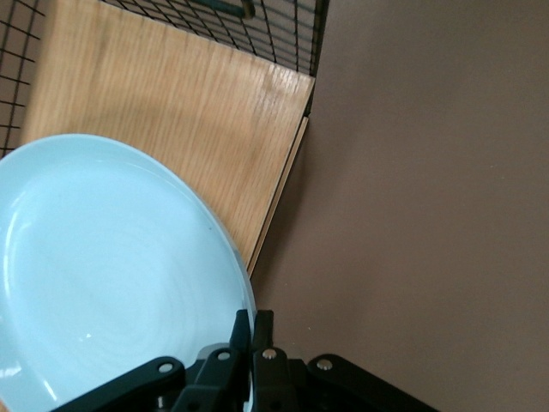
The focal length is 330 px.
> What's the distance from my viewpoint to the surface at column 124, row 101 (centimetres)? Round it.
18 cm.
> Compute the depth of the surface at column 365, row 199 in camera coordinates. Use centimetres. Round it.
34 cm.
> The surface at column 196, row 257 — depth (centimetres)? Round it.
17 cm.
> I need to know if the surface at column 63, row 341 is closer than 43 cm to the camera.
Yep.
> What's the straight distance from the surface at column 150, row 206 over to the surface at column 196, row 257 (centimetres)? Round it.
3 cm.
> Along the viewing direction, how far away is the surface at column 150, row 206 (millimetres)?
167 mm.
